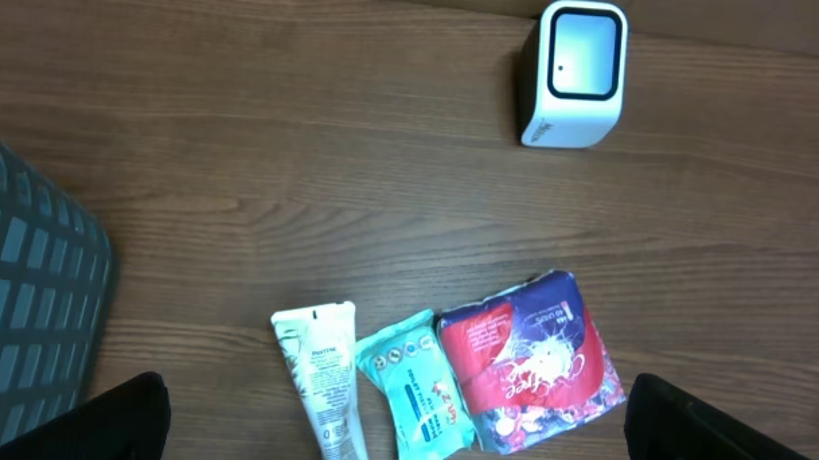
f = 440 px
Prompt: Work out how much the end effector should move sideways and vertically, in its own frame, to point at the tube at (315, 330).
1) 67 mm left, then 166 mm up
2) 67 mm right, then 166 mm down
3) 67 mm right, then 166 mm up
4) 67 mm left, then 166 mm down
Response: 4

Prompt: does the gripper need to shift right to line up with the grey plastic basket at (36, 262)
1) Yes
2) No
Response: 2

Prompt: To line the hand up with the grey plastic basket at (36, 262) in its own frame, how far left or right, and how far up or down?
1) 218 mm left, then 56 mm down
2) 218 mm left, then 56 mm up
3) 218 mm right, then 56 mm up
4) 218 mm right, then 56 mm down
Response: 1

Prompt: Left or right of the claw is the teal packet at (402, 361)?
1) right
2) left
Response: 1

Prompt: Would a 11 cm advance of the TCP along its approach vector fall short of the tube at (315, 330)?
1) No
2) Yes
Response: 2

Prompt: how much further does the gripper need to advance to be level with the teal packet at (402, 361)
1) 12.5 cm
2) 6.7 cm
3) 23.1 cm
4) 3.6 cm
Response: 3

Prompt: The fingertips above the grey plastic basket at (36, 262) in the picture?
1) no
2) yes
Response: 1

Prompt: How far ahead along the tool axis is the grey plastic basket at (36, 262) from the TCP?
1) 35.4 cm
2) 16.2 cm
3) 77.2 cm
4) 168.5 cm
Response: 2

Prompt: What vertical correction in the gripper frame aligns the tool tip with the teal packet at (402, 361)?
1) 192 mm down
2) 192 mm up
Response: 1

